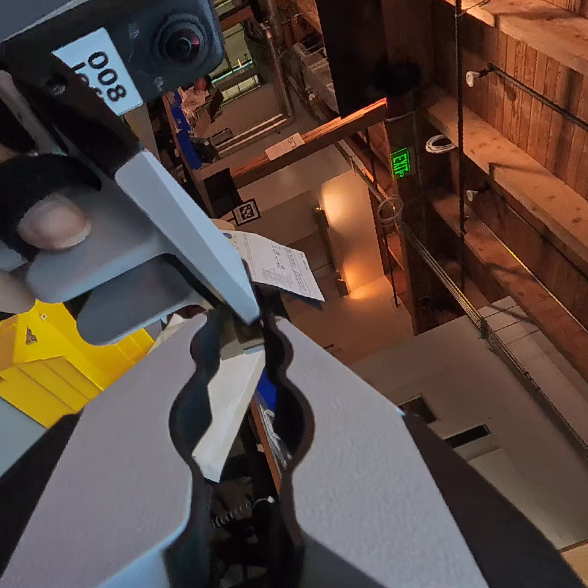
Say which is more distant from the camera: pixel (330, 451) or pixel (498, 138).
Pixel (498, 138) is the more distant one.
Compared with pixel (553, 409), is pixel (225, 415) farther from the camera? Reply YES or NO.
NO.
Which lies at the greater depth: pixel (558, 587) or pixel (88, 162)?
Probably pixel (88, 162).
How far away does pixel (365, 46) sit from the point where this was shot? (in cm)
Close to 543.7cm.
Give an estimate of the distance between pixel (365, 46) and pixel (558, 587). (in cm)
Just about 595.1cm.
